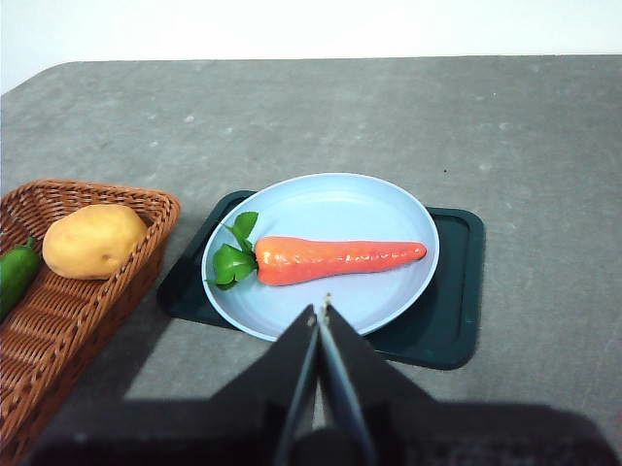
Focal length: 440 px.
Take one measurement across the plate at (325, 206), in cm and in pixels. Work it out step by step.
Actual span ~ 19.5 cm
Edge pixels: (202, 263), (438, 247)
Span in pixels = sqrt((438 - 202)**2 + (263 - 247)**2) = 237 px
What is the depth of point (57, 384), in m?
0.306
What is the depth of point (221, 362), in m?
0.338
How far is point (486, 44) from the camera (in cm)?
64.5
